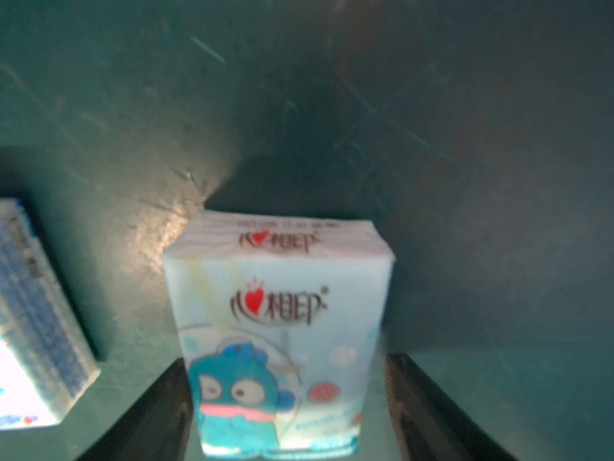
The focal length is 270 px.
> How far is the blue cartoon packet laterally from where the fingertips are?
0.003 meters left
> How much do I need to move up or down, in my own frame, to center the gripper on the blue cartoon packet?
0.039 meters up
